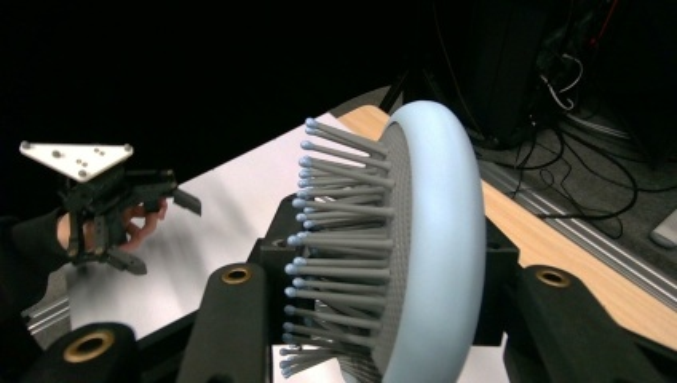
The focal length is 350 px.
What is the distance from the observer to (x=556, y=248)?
0.461m

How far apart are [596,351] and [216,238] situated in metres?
0.513

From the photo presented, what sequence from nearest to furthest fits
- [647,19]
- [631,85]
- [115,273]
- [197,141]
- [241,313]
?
[241,313] → [115,273] → [197,141] → [647,19] → [631,85]

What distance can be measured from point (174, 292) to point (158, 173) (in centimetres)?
16.0

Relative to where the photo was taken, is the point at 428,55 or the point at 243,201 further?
the point at 428,55

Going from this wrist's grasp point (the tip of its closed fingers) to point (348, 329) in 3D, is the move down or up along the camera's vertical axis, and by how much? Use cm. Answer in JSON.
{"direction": "down", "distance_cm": 2.4}

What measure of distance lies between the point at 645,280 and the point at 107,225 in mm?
1415

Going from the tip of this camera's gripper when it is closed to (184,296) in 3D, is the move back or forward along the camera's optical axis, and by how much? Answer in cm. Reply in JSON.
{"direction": "forward", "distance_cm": 34.2}

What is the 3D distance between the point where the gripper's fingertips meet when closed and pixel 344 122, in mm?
606

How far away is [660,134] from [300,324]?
5.405 ft

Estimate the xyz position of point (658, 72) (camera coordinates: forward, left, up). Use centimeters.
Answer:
(126.9, -117.7, 43.7)

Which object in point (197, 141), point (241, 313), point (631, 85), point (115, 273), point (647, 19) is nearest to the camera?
point (241, 313)

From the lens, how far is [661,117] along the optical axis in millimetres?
1221

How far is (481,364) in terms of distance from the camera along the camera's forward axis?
0.360 meters

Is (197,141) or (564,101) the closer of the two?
(197,141)

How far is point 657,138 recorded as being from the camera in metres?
1.239

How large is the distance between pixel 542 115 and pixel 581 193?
0.363 metres

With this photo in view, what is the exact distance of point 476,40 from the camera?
1317 mm

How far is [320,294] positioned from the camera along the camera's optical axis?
0.242 feet

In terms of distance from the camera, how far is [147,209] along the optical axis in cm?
44.3

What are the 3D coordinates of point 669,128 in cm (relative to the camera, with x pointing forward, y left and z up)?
(119.0, -114.3, 21.7)

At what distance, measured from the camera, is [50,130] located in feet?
2.809

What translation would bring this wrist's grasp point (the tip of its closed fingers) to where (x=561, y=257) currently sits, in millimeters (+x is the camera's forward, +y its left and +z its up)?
(339, -283, -80)

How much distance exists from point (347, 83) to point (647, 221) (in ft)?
3.885

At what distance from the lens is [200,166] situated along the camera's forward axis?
3.794 ft

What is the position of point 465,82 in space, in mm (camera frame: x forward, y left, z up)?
(1437, -529, 454)
